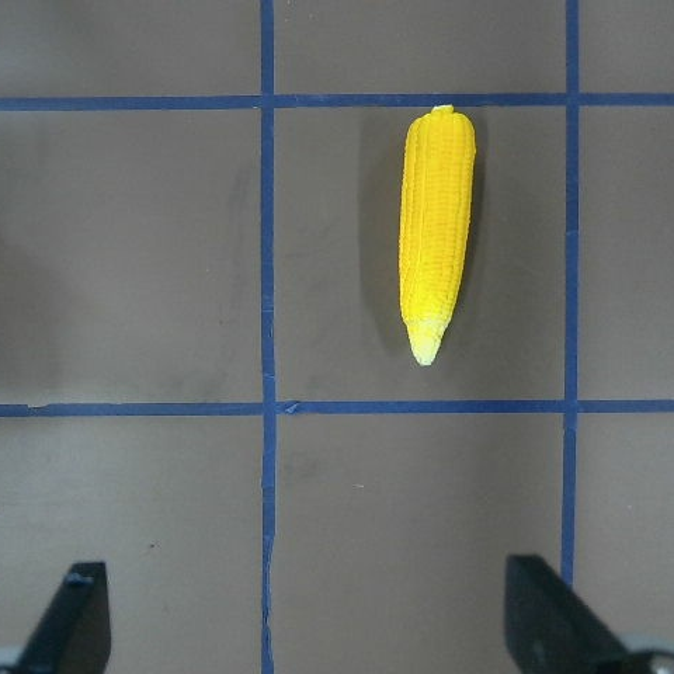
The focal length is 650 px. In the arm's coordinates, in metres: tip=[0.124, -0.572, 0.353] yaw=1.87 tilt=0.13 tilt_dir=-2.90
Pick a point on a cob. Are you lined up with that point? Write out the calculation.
Cob: pixel (440, 148)
Spot straight below the gripper: (271, 422)
Offset right in the picture ≈ 0.122 m
Offset up in the picture ≈ 0.196 m
Picture right, in the arm's axes = (cos(yaw), sin(yaw)) = (cos(1.87), sin(1.87)) = (-0.295, 0.956)
Picture up, in the arm's axes = (-sin(yaw), cos(yaw)) = (-0.956, -0.295)
Move = offset right × picture right + offset up × picture up = 0.122 × (-0.295, 0.956) + 0.196 × (-0.956, -0.295) = (-0.223, 0.059) m
New position = tip + move = (0.124, -0.572) + (-0.223, 0.059) = (-0.099, -0.513) m
Distance to move = √((-0.223)² + 0.059²) = 0.231 m
Lined up (within 0.02 m)? 0.231 ≥ 0.02, so no
